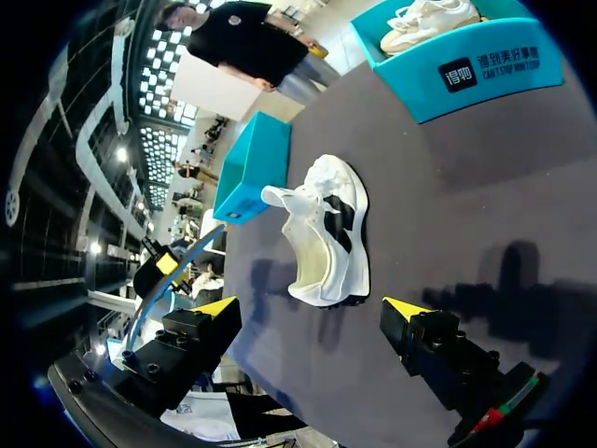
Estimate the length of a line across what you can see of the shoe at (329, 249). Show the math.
True size ≈ 21.8 cm
Opposite edges: (307, 173), (344, 299)
Size in pixels = √((344 − 307)² + (299 − 173)²) = 131 px
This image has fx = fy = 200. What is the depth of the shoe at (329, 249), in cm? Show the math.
Distance from the camera = focal length × true size ÷ size in pixels = 200 × 21.8 ÷ 131 = 33.3 cm
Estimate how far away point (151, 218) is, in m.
5.927
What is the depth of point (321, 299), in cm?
26.5
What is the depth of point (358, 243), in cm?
31.8
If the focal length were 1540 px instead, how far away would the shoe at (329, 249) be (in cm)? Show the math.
Distance from the camera = focal length × true size ÷ size in pixels = 1540 × 21.8 ÷ 131 = 256.3 cm
